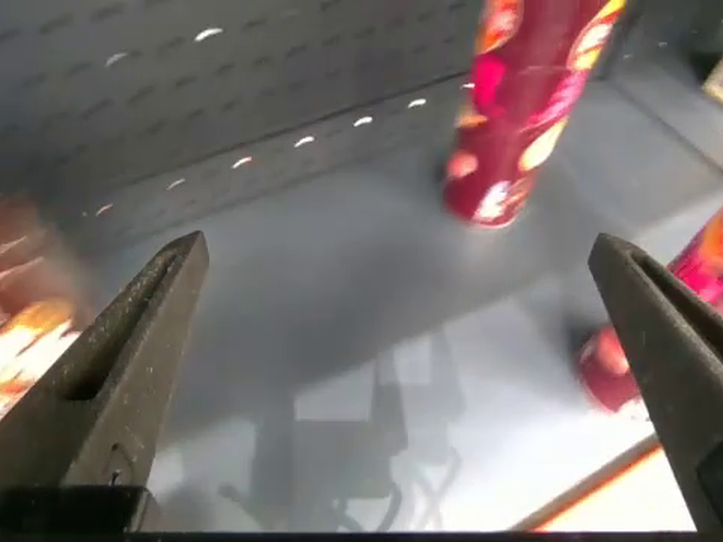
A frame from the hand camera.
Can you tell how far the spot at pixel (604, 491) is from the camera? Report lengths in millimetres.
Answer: Around 272 millimetres
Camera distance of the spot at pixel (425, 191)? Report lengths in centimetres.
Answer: Around 38 centimetres
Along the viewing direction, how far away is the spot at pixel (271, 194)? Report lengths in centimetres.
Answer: Around 36 centimetres
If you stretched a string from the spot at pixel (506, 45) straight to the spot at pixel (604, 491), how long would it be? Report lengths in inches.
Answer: Around 10 inches
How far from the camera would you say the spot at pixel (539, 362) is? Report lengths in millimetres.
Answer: Around 319 millimetres
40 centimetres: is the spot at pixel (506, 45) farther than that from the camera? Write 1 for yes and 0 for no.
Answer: 0
